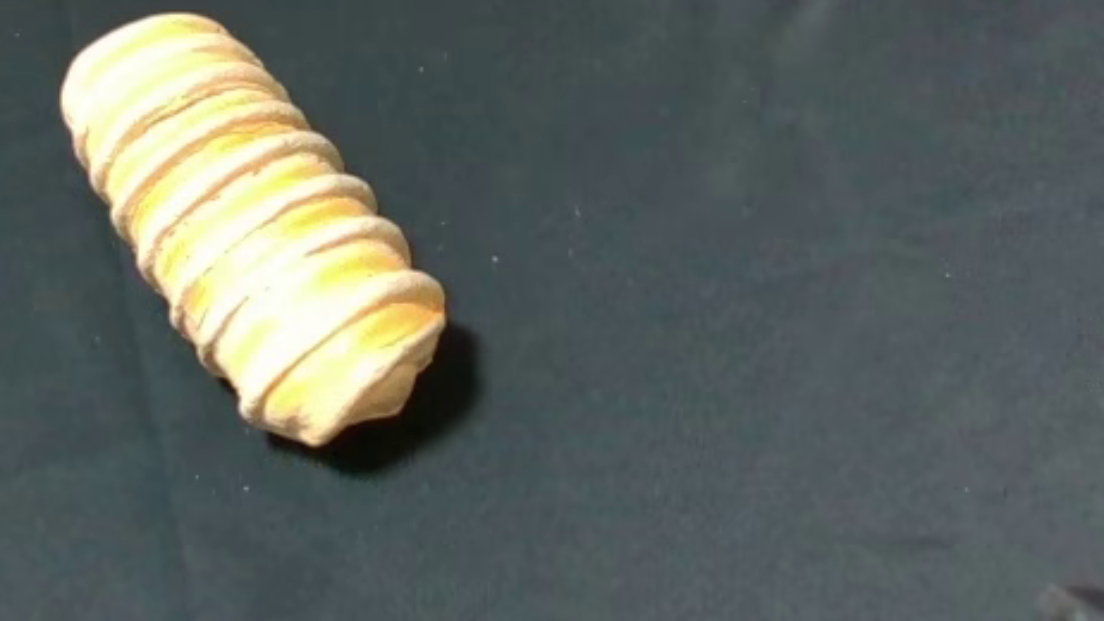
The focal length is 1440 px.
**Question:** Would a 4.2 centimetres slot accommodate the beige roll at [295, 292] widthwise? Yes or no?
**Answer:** no

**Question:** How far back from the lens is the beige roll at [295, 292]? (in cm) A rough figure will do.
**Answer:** 36

